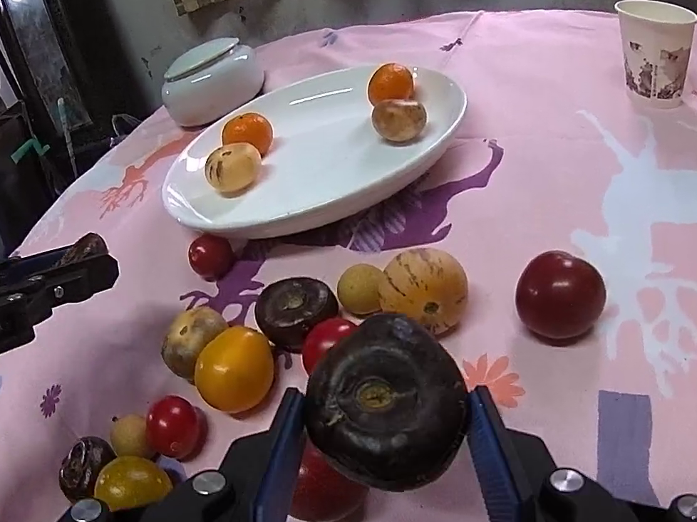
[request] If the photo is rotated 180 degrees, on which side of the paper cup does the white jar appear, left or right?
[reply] Right.
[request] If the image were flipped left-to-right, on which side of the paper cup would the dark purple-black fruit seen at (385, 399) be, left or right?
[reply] Right.
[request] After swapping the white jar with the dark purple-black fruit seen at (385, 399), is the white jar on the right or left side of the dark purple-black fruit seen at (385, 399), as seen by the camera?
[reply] Right.
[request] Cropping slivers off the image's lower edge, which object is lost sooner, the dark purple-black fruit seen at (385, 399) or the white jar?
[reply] The dark purple-black fruit.
